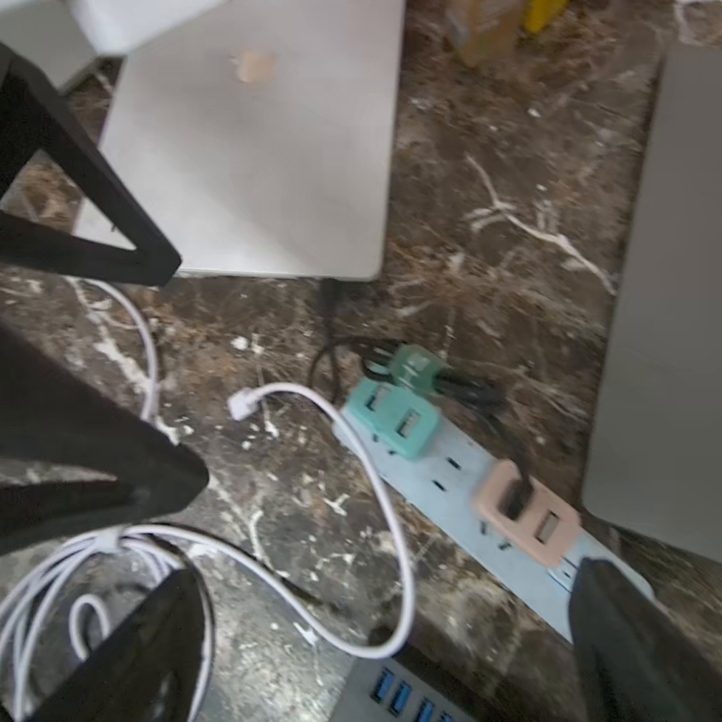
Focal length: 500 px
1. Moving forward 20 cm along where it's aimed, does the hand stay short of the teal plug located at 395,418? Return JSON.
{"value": false}
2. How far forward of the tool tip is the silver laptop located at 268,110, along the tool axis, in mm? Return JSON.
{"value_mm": 312}
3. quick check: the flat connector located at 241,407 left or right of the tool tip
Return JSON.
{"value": "left"}
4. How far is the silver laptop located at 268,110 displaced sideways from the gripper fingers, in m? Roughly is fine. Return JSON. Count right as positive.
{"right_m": -0.09}
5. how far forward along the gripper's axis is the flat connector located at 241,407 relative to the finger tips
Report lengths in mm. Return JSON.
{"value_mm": 176}
